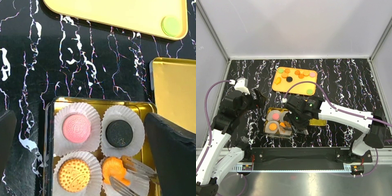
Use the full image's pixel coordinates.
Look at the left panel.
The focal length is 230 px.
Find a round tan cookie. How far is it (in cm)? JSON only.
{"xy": [73, 174], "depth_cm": 33.8}
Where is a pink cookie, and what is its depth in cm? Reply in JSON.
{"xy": [76, 128], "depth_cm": 35.8}
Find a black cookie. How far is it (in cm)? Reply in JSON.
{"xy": [119, 133], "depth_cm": 37.8}
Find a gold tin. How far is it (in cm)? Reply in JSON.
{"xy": [100, 101], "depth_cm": 35.8}
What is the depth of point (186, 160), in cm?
9.4
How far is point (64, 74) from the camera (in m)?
0.384
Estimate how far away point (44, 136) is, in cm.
34.4
